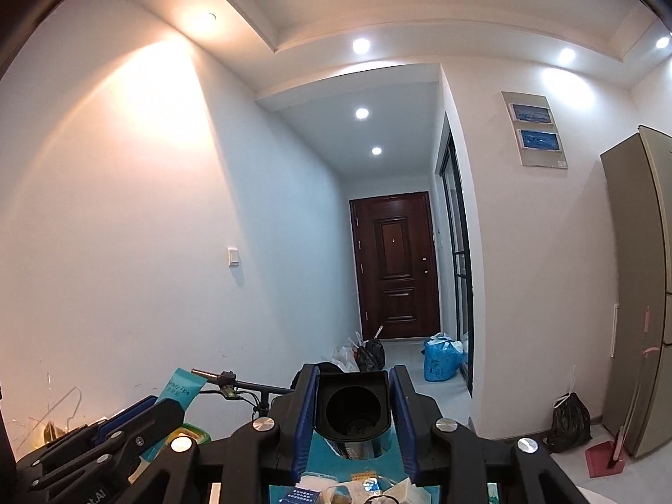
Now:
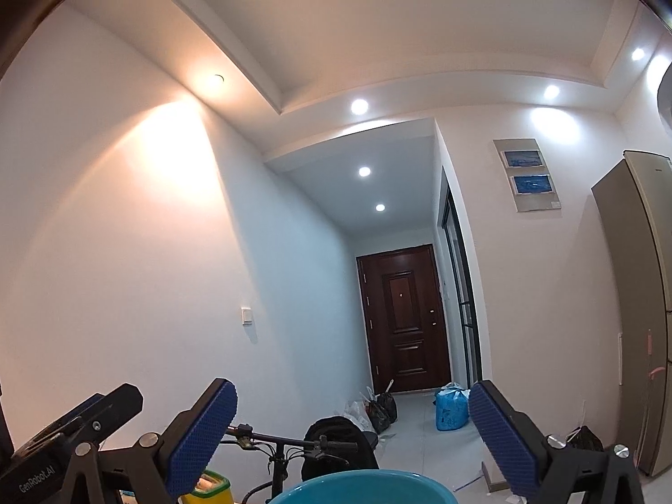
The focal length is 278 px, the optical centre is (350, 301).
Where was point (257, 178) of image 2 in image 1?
[248, 116]
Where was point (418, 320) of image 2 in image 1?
[409, 266]
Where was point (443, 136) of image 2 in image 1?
[449, 82]
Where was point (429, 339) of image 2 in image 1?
[420, 287]
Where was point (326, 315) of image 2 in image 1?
[316, 258]
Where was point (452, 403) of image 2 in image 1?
[441, 353]
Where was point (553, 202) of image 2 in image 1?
[560, 161]
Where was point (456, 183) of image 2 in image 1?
[460, 132]
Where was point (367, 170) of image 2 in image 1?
[364, 112]
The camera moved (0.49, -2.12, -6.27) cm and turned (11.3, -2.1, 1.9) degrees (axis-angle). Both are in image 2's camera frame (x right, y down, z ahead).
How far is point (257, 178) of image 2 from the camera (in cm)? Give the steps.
Match in image 1: (248, 116)
Lens distortion: too large to triangulate
Estimated depth ~ 172.2 cm
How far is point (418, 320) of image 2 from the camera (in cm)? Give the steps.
Match in image 1: (409, 266)
Lens distortion: small
Without the rotation = (409, 266) rotated by (-11.3, 2.1, -1.9) degrees = (419, 319)
Parallax in x = 419 - 418 = 1 px, too small to triangulate
Estimated depth ~ 405.2 cm
